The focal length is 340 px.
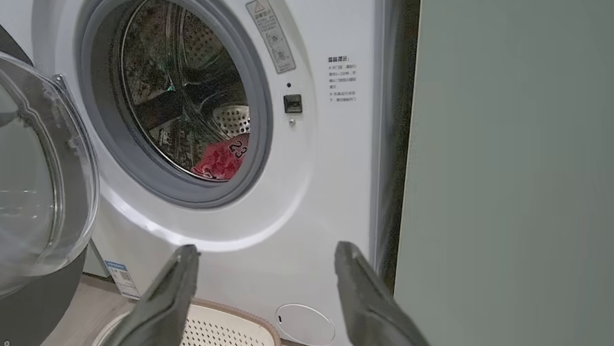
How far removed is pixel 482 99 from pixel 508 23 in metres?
0.069

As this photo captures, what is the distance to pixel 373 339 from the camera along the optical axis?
7.6 cm

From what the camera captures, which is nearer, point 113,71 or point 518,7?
point 518,7

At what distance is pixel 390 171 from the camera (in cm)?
44.2

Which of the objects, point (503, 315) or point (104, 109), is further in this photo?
point (104, 109)

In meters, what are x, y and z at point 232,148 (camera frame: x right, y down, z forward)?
(-0.147, -0.047, 0.663)

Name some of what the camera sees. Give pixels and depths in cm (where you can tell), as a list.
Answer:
- drum (181, 87)
- red garment (221, 158): 64.6 cm
- grey seal (97, 109): 51.2 cm

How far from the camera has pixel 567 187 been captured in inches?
14.80

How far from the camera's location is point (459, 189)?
407 millimetres

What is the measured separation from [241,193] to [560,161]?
388 millimetres

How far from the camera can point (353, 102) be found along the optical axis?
1.264 ft

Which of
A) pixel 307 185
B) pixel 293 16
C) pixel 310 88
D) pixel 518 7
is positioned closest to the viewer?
pixel 518 7

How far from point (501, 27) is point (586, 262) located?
11.06 inches

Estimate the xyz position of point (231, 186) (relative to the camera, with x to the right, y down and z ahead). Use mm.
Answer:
(-117, 22, 513)

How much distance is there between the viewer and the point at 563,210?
1.273 feet

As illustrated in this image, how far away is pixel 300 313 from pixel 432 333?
210 millimetres

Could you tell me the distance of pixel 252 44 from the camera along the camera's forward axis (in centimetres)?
40.4

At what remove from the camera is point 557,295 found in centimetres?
43.5
